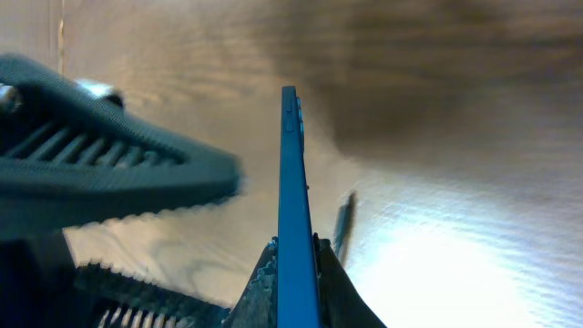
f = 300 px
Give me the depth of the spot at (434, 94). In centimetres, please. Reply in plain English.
The spot at (434, 94) sits 18.1 centimetres from the camera.
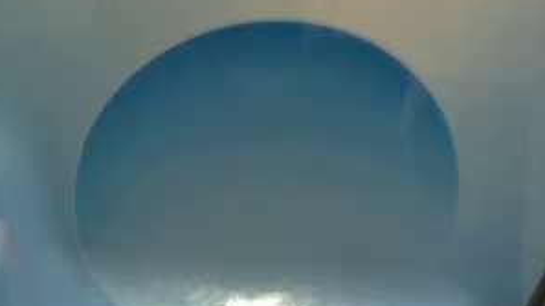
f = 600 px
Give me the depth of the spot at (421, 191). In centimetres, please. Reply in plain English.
The spot at (421, 191) sits 8.1 centimetres from the camera.
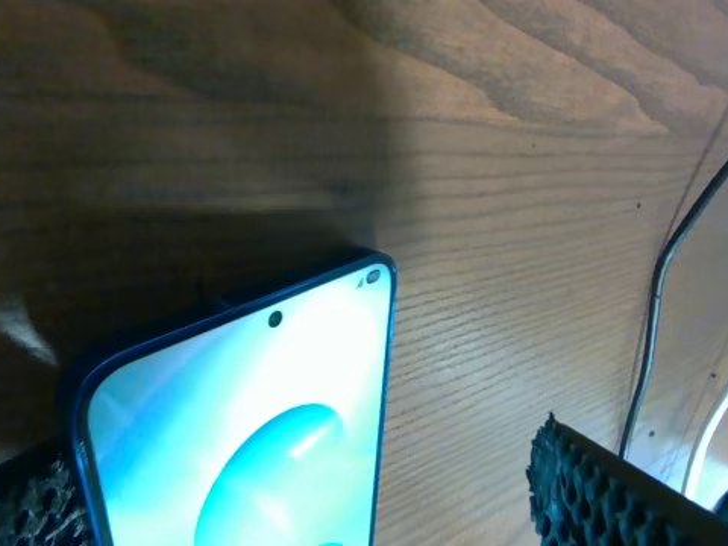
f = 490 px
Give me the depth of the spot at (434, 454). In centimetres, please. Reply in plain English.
The spot at (434, 454) sits 17.4 centimetres from the camera.
